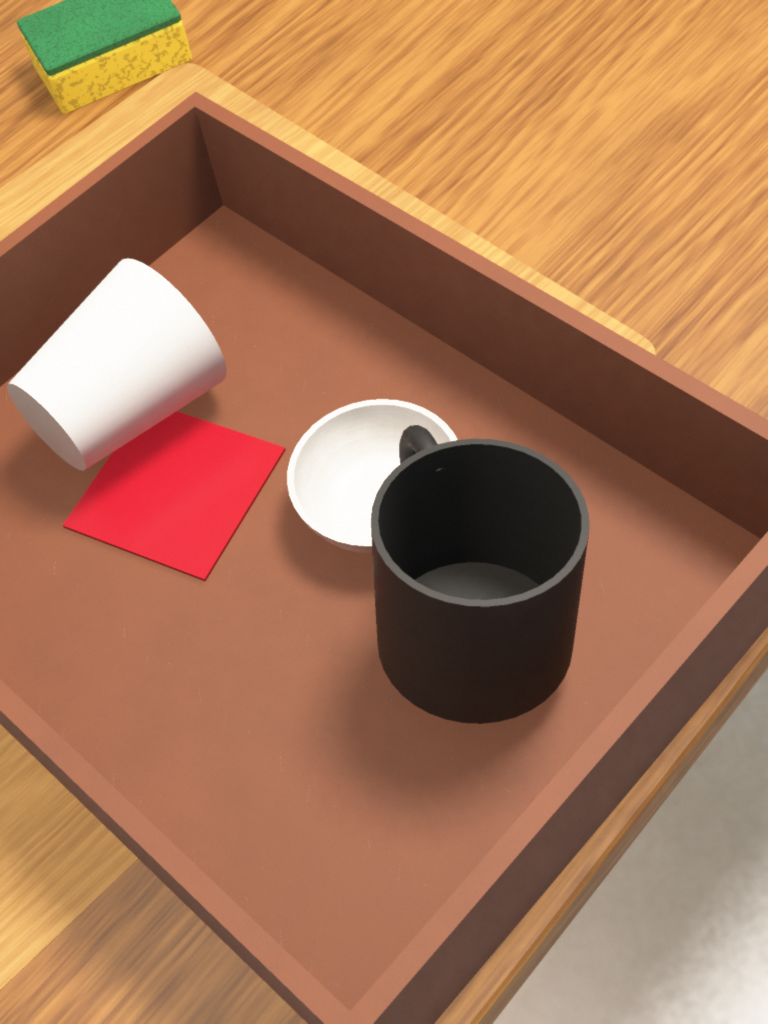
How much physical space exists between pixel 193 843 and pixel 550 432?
0.855 ft

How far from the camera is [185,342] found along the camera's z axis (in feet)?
2.131

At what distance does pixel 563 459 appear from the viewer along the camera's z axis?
659 millimetres

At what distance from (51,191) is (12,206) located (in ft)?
0.081

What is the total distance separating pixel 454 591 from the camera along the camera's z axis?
0.602 metres

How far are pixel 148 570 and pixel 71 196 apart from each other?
0.659ft

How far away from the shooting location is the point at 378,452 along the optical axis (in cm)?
66.5

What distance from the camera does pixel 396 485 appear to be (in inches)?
21.50

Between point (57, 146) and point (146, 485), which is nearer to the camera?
point (146, 485)

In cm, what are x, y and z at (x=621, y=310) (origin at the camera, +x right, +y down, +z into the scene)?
(12.5, -10.6, 71.0)

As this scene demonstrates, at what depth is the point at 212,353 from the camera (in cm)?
66.0

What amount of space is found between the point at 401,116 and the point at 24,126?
23.8 cm

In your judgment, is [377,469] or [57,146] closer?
[377,469]

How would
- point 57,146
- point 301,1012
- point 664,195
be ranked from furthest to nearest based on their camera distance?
point 57,146
point 664,195
point 301,1012

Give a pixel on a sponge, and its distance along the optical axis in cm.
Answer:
[102,46], 82.4 cm

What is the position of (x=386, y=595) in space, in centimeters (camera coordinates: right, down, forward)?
(0.1, 3.3, 53.0)

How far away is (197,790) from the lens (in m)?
0.586

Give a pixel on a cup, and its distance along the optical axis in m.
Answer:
(117,366), 0.639 m

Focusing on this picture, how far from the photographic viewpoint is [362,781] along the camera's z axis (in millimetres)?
580
